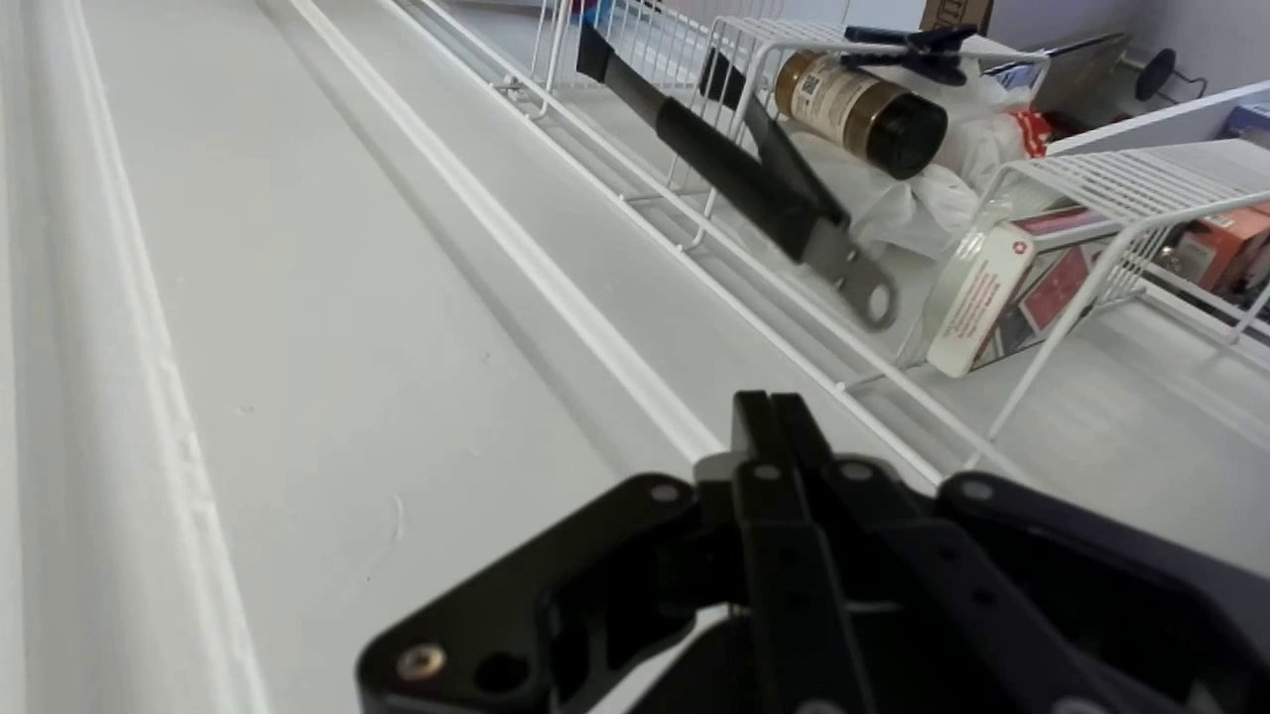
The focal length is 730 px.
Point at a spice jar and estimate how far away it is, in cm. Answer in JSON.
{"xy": [843, 104], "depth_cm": 41.9}
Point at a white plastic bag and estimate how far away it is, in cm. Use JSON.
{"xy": [904, 188], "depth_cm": 42.7}
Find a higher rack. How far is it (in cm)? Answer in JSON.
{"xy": [1140, 178], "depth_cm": 31.3}
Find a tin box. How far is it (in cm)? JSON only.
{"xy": [993, 297], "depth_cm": 28.2}
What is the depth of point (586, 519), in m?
0.113
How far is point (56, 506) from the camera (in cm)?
23.2
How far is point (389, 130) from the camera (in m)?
0.500
